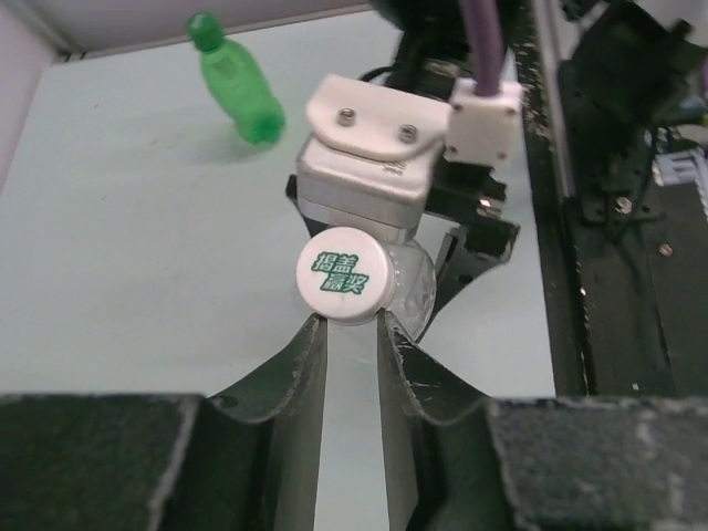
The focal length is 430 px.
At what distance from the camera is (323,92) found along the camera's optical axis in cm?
13.9

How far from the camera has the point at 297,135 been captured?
1.739 feet

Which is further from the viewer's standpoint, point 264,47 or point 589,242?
point 264,47

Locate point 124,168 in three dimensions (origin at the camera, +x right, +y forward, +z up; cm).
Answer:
(-31.2, 57.3, 13.4)

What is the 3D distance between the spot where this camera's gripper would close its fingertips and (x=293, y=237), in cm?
34.5

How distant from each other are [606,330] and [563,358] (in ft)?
0.150

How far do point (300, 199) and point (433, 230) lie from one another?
0.334m

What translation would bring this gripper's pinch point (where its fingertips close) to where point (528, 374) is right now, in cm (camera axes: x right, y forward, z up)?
(15.5, 23.8, -7.8)

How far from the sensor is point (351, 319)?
0.437 ft

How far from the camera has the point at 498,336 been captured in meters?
0.404

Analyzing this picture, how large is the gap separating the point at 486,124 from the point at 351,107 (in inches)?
1.69

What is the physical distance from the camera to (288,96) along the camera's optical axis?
0.554 metres

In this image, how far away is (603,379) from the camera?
1.217 ft

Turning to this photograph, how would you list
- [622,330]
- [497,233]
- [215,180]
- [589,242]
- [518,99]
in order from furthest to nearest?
[215,180]
[589,242]
[622,330]
[497,233]
[518,99]

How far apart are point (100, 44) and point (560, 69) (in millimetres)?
723

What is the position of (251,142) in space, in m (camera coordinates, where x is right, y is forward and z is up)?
(-0.131, 0.530, 0.156)

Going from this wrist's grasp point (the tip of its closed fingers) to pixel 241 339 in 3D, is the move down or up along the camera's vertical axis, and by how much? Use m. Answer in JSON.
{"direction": "down", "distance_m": 0.057}

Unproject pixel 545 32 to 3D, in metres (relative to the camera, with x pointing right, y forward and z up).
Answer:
(0.222, 0.506, 0.279)

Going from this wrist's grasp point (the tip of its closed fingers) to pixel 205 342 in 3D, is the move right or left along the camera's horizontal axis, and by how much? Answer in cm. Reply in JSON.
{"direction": "left", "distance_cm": 16.2}

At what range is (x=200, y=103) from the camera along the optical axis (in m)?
0.583

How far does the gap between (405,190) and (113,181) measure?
56.1 cm

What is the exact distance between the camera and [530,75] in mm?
498

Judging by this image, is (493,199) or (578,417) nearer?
(578,417)

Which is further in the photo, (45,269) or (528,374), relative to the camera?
(45,269)

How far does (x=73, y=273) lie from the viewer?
20.93 inches

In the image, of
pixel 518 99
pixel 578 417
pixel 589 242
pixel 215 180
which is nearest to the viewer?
pixel 578 417

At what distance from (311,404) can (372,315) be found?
0.206 ft
